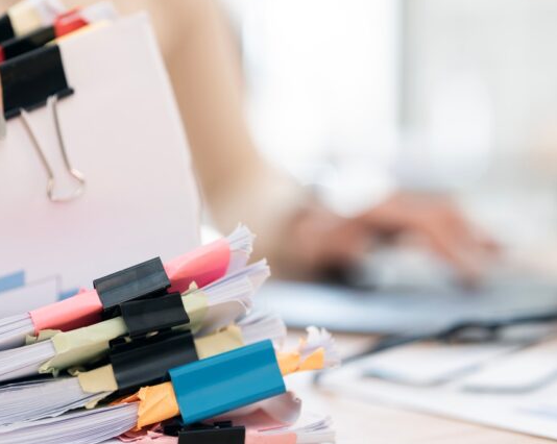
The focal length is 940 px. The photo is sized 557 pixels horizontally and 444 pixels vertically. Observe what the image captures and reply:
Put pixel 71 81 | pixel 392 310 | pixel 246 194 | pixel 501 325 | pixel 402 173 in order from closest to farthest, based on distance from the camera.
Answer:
pixel 71 81 < pixel 501 325 < pixel 392 310 < pixel 246 194 < pixel 402 173

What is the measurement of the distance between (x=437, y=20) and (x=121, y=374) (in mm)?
4294

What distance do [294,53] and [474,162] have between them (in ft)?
4.08

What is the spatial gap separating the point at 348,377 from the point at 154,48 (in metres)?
0.26

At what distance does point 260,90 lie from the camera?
15.6ft

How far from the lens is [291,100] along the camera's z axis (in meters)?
4.78

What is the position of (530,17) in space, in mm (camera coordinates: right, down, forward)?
(1119, -909, 4093)

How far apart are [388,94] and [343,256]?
375 cm

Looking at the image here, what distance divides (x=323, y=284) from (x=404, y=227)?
0.39ft

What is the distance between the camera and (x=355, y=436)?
46cm

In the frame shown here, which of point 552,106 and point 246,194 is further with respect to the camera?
point 552,106

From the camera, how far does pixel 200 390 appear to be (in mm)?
401

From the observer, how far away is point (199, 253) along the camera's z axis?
40 cm

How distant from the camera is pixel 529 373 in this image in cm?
58

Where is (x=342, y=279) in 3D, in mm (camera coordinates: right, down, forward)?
(75, 67, 1101)

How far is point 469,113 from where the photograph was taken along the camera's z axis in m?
4.34

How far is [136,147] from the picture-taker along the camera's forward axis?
1.47 ft

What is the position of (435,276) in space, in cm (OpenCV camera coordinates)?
(18, 6, 107)

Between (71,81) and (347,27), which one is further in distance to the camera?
(347,27)

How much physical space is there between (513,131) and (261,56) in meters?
1.33

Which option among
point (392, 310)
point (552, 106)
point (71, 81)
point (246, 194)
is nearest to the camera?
point (71, 81)

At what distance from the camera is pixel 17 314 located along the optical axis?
0.43 metres

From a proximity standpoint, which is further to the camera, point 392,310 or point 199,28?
point 199,28
